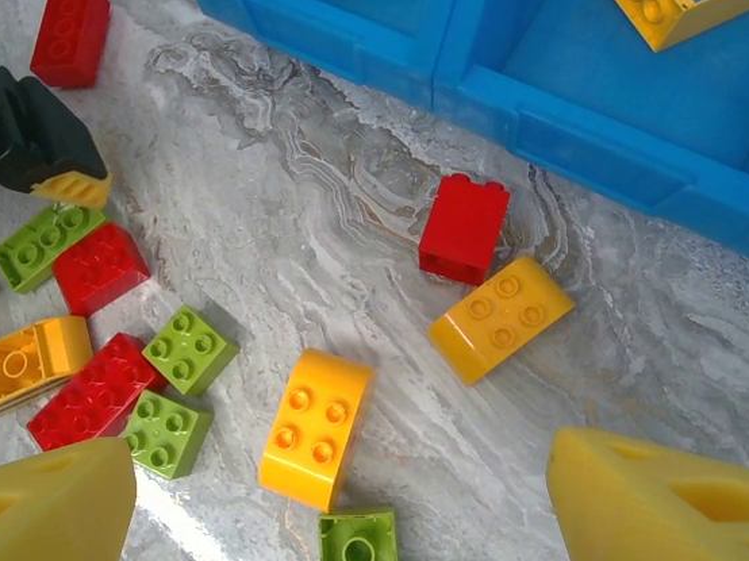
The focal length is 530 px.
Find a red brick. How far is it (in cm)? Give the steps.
Pixel: (464, 226)
Opposite edges: (446, 279), (478, 182)
Span in pixels = sqrt((478 - 446)^2 + (279 - 182)^2) = 102 px
Real span ≈ 4.8 cm
Depth = focal length * real span / span in pixels = 530 * 4.8 / 102 = 24.9 cm
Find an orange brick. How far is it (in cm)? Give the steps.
Pixel: (502, 319)
Opposite edges: (446, 358), (550, 279)
Span in pixels = sqrt((550 - 446)^2 + (358 - 279)^2) = 131 px
Real span ≈ 5.9 cm
Depth = focal length * real span / span in pixels = 530 * 5.9 / 131 = 23.9 cm
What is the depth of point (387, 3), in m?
0.313
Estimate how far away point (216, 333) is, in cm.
25.6
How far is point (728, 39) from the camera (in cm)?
27.0
